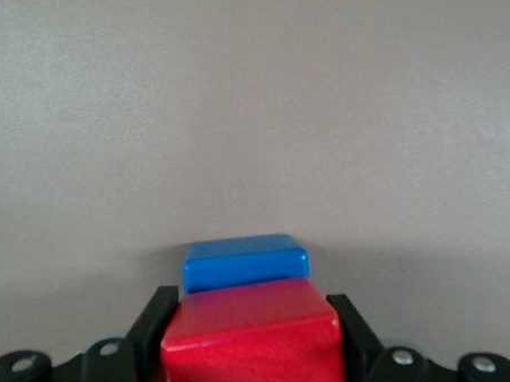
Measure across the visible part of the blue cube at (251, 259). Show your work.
Real size ≈ 5.0 cm
Edge pixels: (182, 269), (307, 252)
Size in the image = √((307 - 182)² + (269 - 252)²) = 126 px
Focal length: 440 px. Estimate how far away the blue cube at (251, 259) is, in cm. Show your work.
Depth = focal length × real size / size in the image = 440 × 5.0 / 126 = 17.5 cm
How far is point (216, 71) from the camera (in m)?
0.22
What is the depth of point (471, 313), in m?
0.23
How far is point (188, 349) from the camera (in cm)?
12.3
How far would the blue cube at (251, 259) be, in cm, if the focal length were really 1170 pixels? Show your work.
Depth = focal length × real size / size in the image = 1170 × 5.0 / 126 = 46.4 cm
